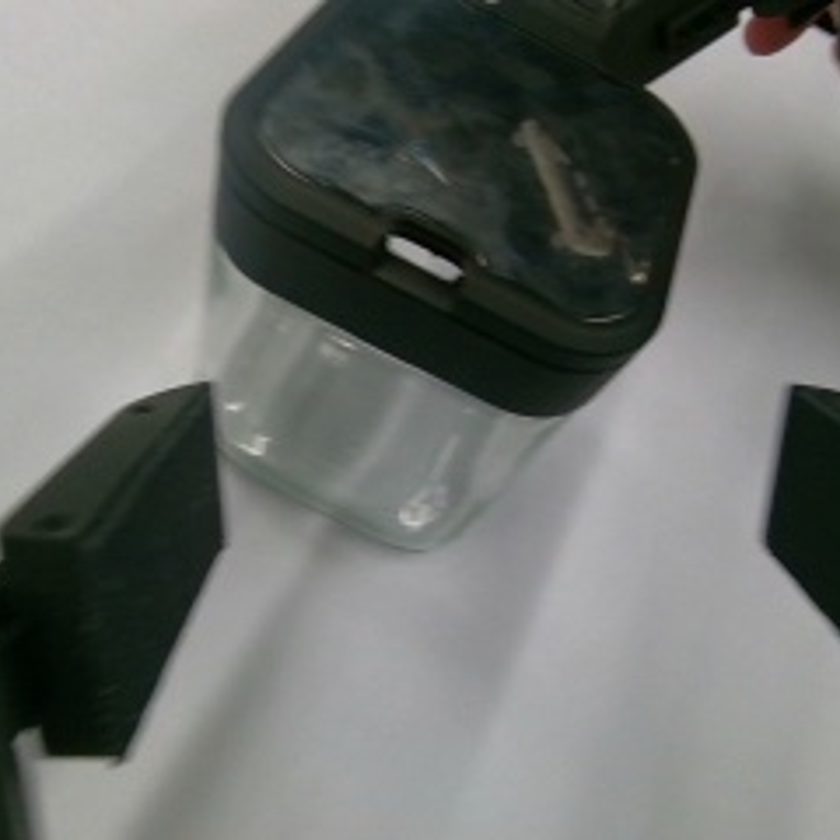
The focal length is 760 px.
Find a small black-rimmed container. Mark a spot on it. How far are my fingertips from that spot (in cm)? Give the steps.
Where the fingertips would meet: pixel (488, 433), depth ≈ 11.2 cm
Small black-rimmed container: pixel (460, 180), depth ≈ 11.9 cm
Forward = object depth - fingertip depth = 11.9 - 11.2 = 0.7 cm
Right of the fingertips ≈ -0.4 cm
Down from the fingertips ≈ -4.0 cm
Distance = √(forward² + right² + down²) = √(0.7² + (-0.4)² + (-4.0)²) = 4.1 cm
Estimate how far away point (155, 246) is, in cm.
20.2
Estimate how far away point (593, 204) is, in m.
0.13
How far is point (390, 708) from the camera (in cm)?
15.8
